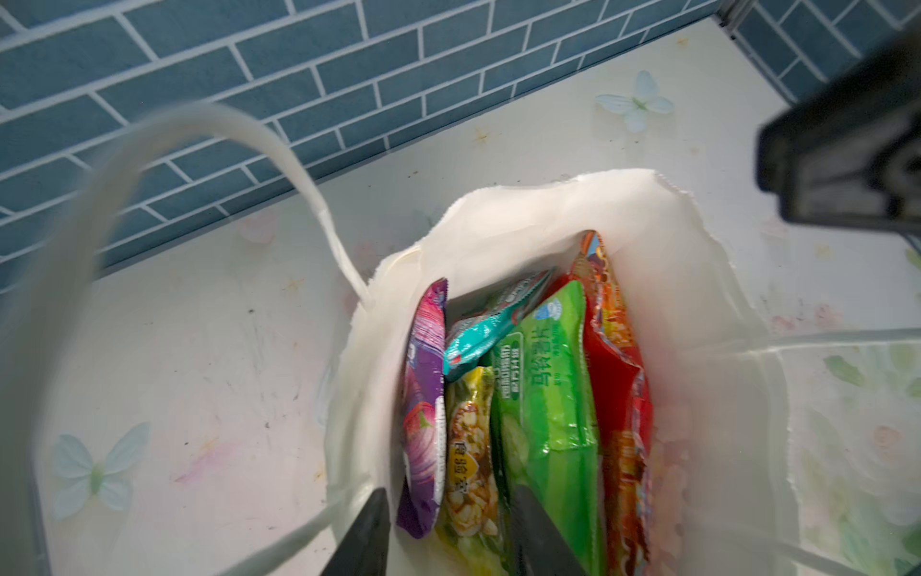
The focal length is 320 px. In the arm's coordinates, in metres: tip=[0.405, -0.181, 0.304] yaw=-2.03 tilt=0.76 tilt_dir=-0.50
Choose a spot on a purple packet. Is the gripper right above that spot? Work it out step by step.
Purple packet: pixel (423, 378)
Going straight down, the gripper lands at: (437, 457)
Gap right in the image: about -0.010 m
Gap up in the image: about 0.045 m
Image right, in the arm's axes = (cos(yaw), sin(yaw)) = (cos(-2.03), sin(-2.03)) = (-0.443, -0.896)
Image up, in the arm's axes = (-sin(yaw), cos(yaw)) = (0.896, -0.443)
Move = gap right * image right + gap up * image up = -0.010 * (-0.443, -0.896) + 0.045 * (0.896, -0.443) = (0.045, -0.011) m
New position = tip + move = (0.405, -0.181) + (0.045, -0.011) = (0.450, -0.192) m
Length of the move = sqrt(0.045^2 + (-0.011)^2) = 0.046 m
Lined up (within 0.02 m)? 0.046 >= 0.02, so no
